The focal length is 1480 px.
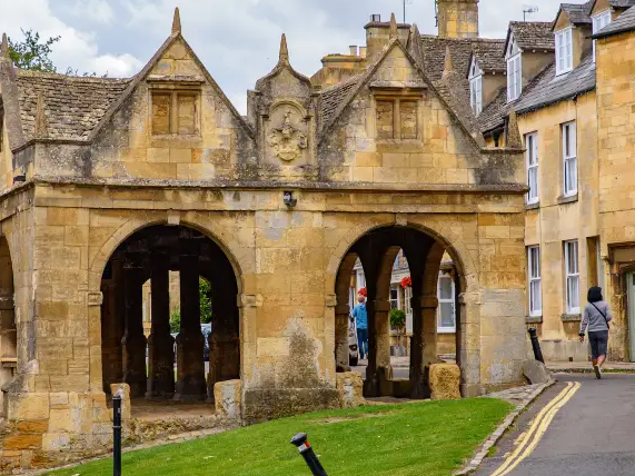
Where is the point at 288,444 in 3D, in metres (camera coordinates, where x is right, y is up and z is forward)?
(-0.44, -3.11, 22.35)

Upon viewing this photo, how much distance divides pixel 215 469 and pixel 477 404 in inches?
202

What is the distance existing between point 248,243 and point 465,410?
20.0 ft

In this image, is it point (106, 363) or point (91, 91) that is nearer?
point (91, 91)

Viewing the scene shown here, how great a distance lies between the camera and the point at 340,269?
1400 inches

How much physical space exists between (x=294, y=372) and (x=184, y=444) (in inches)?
124

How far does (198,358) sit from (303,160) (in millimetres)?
9887

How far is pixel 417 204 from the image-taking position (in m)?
28.3

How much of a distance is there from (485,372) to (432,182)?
374 centimetres

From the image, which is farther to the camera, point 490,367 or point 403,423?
point 490,367

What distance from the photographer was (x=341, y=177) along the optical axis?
28.1 meters

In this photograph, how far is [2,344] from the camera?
2878 cm

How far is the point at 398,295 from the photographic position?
187 feet

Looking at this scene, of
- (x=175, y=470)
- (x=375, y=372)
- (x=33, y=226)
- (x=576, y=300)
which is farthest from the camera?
(x=576, y=300)

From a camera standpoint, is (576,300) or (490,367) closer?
(490,367)

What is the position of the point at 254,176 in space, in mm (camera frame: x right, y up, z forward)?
(-1188, 1157, 27680)

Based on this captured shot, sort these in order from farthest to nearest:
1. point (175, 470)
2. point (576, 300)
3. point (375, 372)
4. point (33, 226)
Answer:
point (576, 300) > point (375, 372) > point (33, 226) > point (175, 470)

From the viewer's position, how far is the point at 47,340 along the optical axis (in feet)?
85.1

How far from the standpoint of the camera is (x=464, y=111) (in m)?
28.8

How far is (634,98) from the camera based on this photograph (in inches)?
1453

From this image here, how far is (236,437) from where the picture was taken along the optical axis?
24.3 meters

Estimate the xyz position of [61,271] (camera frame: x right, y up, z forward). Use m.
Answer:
(-4.53, -0.60, 26.11)

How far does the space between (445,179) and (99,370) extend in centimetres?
755
